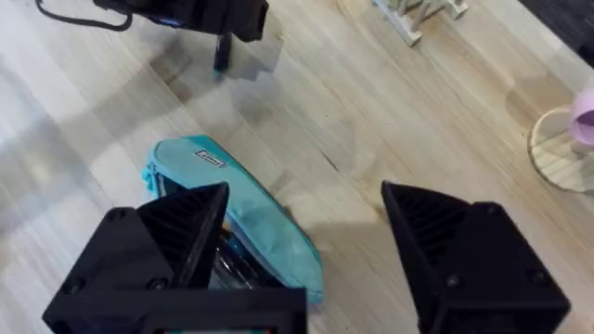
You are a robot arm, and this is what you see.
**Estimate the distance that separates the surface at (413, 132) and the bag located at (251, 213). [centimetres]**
21.8 centimetres.

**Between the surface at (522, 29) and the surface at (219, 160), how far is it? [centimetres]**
40.1 centimetres.

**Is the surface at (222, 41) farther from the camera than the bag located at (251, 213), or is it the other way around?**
The surface at (222, 41).

